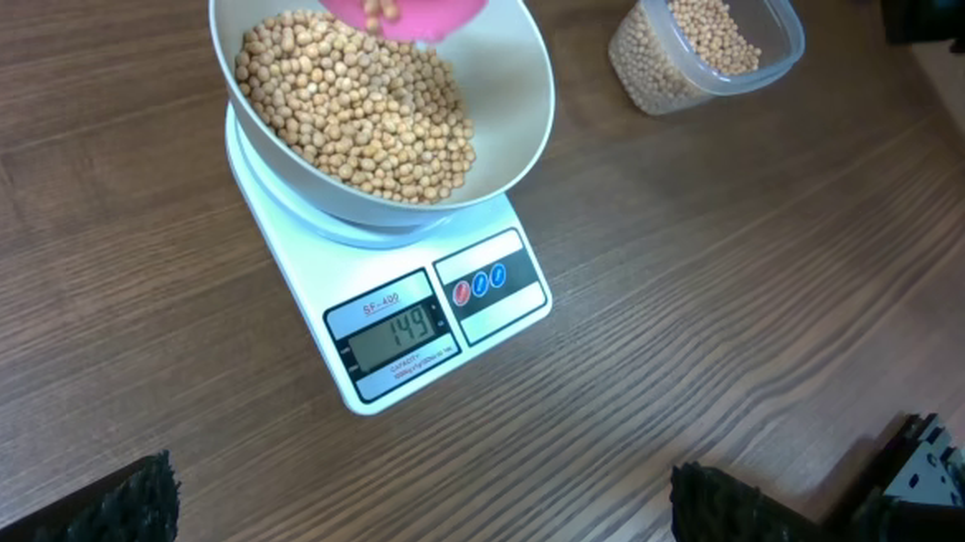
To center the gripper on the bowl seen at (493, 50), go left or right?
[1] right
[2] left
1
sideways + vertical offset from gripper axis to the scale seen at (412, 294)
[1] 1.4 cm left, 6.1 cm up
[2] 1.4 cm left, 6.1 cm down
2
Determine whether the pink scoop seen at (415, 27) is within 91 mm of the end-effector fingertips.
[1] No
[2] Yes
1
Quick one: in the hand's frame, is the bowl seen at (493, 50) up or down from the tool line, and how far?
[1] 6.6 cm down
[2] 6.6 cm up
2
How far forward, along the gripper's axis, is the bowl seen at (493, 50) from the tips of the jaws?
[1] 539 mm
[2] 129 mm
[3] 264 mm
3
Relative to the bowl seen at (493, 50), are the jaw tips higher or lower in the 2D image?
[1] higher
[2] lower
2
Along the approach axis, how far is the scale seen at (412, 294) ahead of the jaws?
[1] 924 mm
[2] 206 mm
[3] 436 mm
2
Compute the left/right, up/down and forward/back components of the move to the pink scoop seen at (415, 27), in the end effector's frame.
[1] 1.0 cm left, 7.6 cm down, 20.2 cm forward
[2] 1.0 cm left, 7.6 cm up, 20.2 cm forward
2
